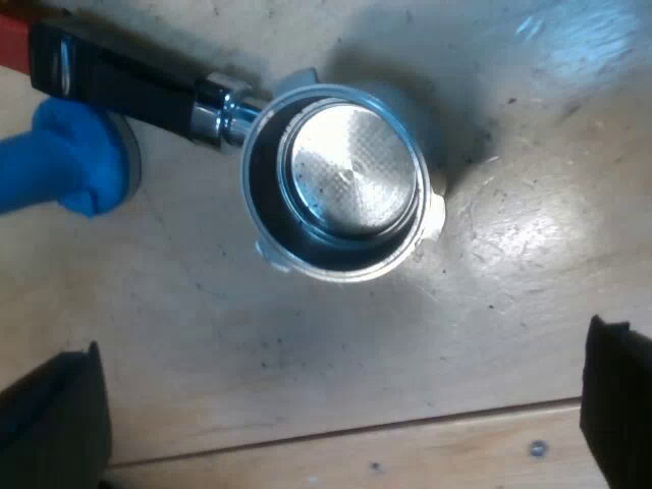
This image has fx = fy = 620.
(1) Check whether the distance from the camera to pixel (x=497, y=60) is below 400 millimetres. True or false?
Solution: True
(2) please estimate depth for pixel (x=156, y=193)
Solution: Approx. 264 millimetres
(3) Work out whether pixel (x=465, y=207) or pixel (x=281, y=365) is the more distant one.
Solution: Pixel (x=281, y=365)
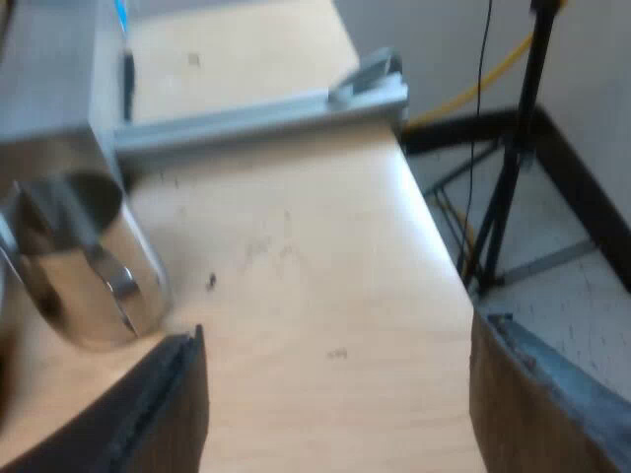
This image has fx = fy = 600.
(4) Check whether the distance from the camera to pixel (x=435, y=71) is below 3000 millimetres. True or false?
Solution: True
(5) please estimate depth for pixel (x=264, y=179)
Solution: Approx. 481 millimetres
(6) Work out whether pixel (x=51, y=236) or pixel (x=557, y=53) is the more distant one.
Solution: Pixel (x=557, y=53)
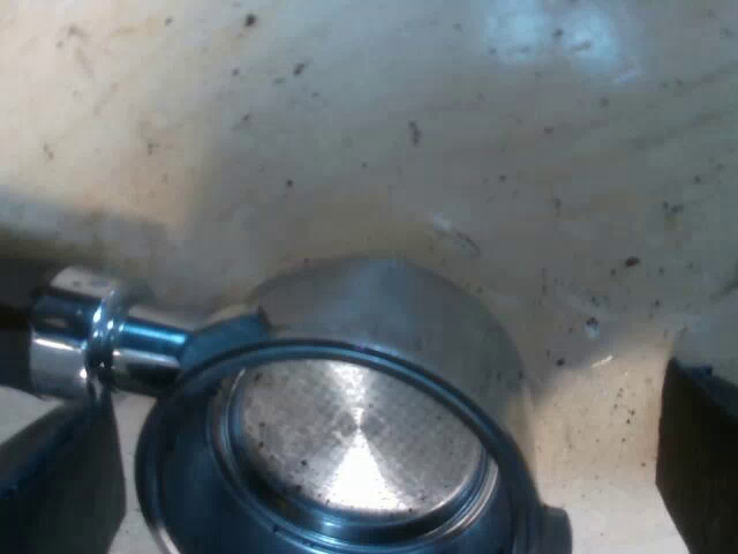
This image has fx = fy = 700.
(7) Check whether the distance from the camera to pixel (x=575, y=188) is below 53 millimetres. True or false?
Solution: False
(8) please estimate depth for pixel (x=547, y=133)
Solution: Approx. 109 millimetres
